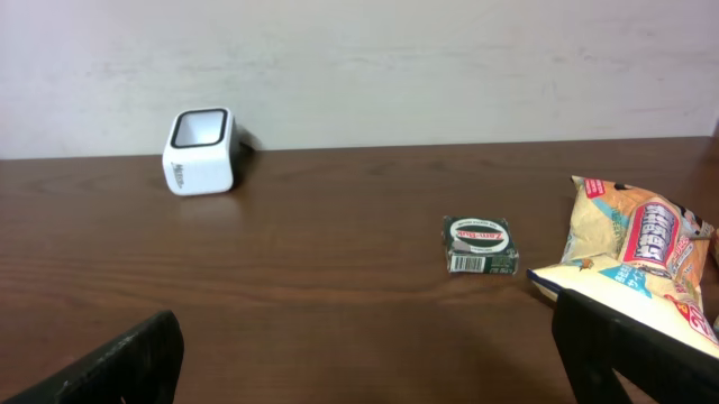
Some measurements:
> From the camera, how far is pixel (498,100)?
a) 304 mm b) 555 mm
b)
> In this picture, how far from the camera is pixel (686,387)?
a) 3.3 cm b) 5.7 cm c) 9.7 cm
b)
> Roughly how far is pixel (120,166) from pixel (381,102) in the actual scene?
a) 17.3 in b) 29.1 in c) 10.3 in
a)
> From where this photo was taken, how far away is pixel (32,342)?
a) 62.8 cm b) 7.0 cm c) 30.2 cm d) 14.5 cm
c)
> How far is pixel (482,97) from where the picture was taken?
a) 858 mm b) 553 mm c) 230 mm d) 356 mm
b)
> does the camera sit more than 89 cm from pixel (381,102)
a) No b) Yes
a)
